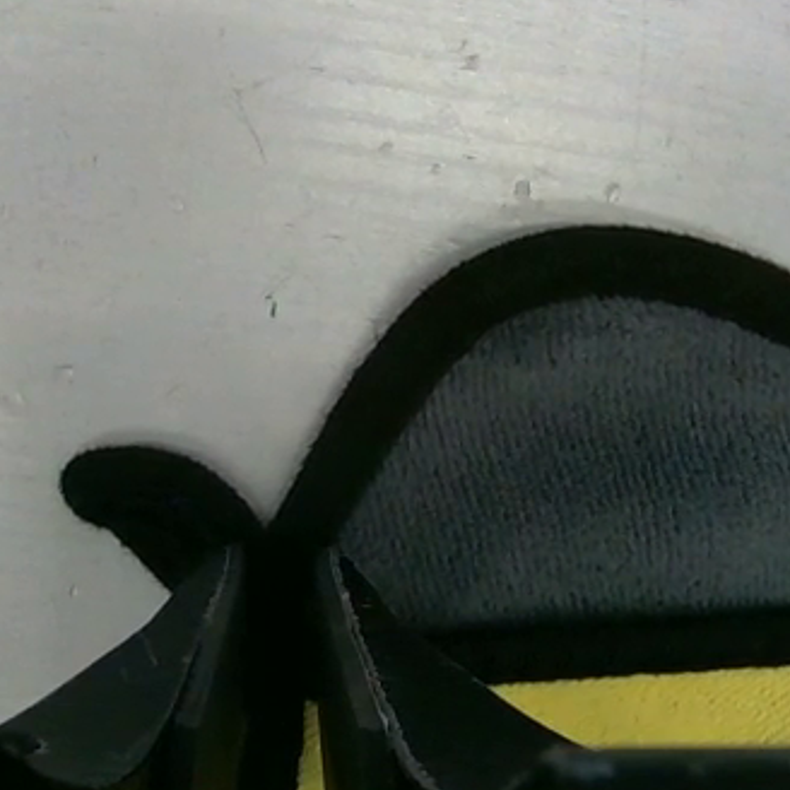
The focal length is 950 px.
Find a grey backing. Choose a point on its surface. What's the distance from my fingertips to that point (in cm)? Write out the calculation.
Where the fingertips would meet: at (275, 570), depth: about 14.9 cm
Grey backing: at (620, 454), depth: about 15.0 cm
Forward = object depth - fingertip depth = 15.0 - 14.9 = 0.1 cm
Right of the fingertips: about 5.5 cm
Down from the fingertips: about -1.8 cm
Total distance = sqrt(forward^2 + right^2 + down^2) = sqrt(0.1^2 + 5.5^2 + (-1.8)^2) = 5.8 cm
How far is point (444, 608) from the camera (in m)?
0.155
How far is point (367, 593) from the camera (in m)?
0.119
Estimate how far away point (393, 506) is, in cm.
15.0
